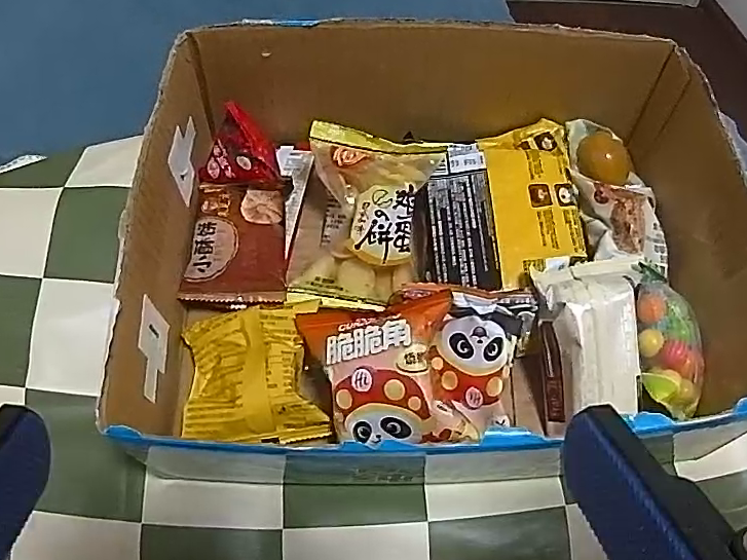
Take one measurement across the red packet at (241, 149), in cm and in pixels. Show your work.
Actual span: about 4.6 cm
Endpoints: (240, 183), (243, 110)
Span in the image = sqrt((243 - 240)^2 + (183 - 110)^2) = 73 px
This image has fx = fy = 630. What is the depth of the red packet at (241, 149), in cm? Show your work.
Depth = focal length * actual span / span in the image = 630 * 4.6 / 73 = 39.7 cm
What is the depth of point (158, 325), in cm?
32.0
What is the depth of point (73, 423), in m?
0.331
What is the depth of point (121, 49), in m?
1.053
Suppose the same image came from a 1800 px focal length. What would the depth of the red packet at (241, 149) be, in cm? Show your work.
Depth = focal length * actual span / span in the image = 1800 * 4.6 / 73 = 113.4 cm
